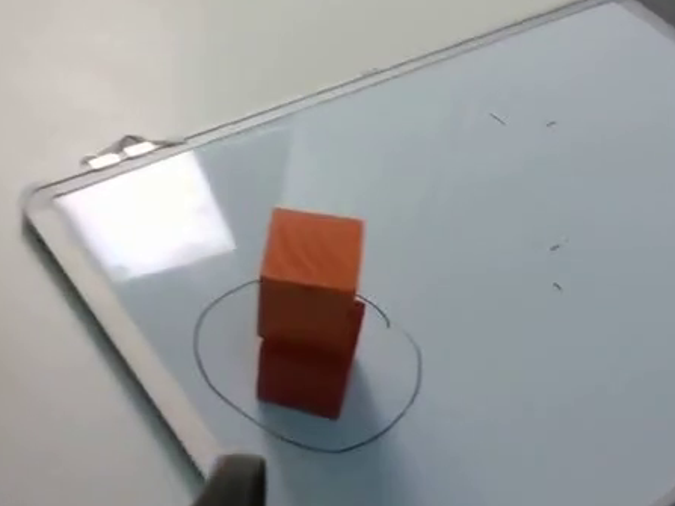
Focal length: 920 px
Input: Camera-wise, the orange cube at x=314, y=271 or the circle at x=405, y=385, which is closer?
Output: the orange cube
Input: Give me the range from the camera to the surface at x=464, y=269.
Output: about 614 mm
Input: How far away does the surface at x=585, y=83 sit from the point where this was shot?
Output: about 778 mm
Input: How far is the surface at x=144, y=426 from where the picture was taken?
Output: about 505 mm
Input: What's the length of the vector from the circle at x=405, y=385 to the orange cube at x=314, y=271?
Output: about 123 mm
